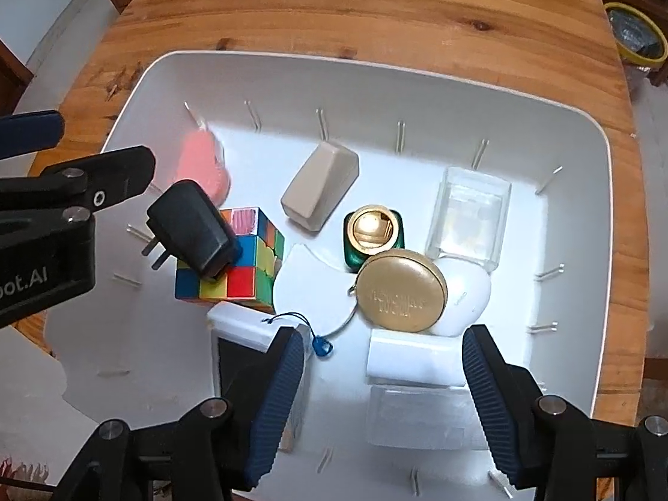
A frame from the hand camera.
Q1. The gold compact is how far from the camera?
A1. 0.200 metres

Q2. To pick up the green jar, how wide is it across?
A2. 0.038 metres

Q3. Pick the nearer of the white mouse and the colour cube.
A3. the colour cube

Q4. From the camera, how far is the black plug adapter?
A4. 0.175 metres

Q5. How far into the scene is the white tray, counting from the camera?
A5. 0.194 metres

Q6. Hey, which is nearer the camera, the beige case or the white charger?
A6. the white charger

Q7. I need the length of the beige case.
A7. 0.058 metres

